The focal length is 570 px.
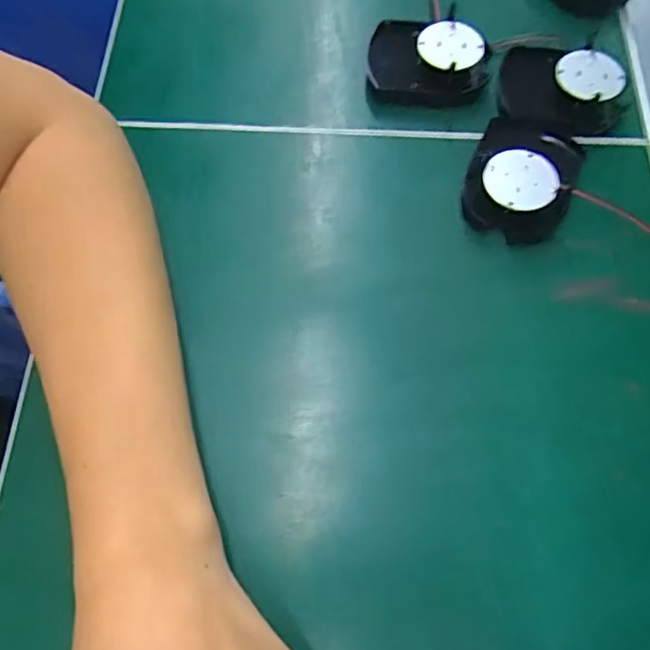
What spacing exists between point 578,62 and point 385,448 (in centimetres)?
25.5

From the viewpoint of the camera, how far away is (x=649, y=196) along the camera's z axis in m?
0.339

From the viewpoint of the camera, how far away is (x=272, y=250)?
323 mm

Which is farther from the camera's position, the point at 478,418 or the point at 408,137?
the point at 408,137

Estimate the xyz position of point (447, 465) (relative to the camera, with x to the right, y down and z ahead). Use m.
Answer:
(0.058, 0.067, 0.271)

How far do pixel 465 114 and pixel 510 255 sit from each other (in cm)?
10.2

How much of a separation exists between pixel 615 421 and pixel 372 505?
12.5cm

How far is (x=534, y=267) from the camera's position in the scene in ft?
1.028

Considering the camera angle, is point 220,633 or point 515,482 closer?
point 220,633

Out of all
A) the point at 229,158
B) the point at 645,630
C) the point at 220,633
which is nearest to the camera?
the point at 220,633

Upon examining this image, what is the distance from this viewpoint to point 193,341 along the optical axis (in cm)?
30.4

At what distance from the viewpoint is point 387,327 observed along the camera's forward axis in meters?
0.301

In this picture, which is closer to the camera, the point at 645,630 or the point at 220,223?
the point at 645,630

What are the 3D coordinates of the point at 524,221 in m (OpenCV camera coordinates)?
(0.109, -0.056, 0.311)

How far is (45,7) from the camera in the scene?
0.674m

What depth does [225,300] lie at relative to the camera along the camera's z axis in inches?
12.27

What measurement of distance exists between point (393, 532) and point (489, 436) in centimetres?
6.5

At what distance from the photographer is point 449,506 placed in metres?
0.265

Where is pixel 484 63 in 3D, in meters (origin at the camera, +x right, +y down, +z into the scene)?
(0.098, -0.162, 0.351)

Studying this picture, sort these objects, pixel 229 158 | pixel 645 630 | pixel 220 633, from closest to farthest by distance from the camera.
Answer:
pixel 220 633, pixel 645 630, pixel 229 158

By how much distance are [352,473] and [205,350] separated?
0.327 feet

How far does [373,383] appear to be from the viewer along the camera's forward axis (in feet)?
0.954
